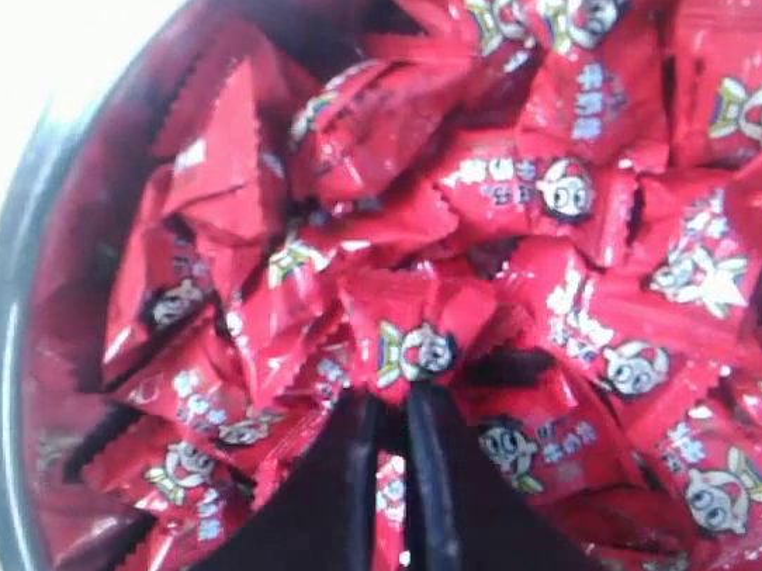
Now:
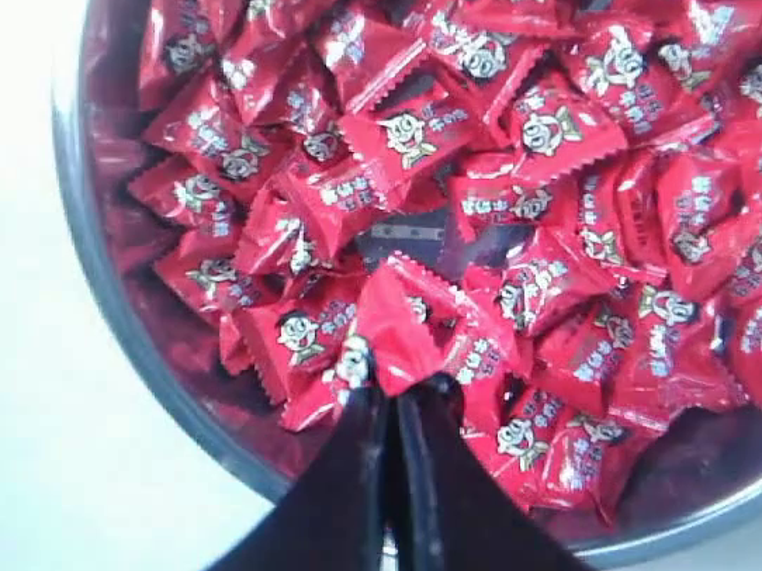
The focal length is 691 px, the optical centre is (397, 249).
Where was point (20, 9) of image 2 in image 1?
out of view
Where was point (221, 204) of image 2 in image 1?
[212, 492]
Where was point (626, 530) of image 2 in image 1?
out of view
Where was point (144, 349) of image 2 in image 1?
out of view
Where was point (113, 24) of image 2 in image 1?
[69, 262]
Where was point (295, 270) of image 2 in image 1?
out of view
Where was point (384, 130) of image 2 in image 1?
hidden
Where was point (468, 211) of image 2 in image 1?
hidden
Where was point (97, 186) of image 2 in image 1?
[35, 483]
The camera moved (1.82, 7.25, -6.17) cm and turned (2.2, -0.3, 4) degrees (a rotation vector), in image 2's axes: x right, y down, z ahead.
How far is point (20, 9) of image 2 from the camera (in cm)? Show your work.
Same point in image 1: out of view, so can't triangulate
Depth by eye ≈ 22.1 cm
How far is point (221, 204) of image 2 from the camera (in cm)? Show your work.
Same point in image 1: (212, 492)
Lens distortion: small
With the camera's turn undone = (212, 492) rotated by (-2.2, 0.3, -4) degrees = (232, 534)
Disparity in y = 534 - 204 = 330 px
Pixels from centre = 534 - 249 = 285 px
Depth = (focal length · move down - pixels from centre · move ahead) / disparity = (691 · 7.25 - 285 · (-6.17)) / 330 = (5009.75 - (-1758.45)) / 330 = 6768.2 / 330 = 20.5 cm
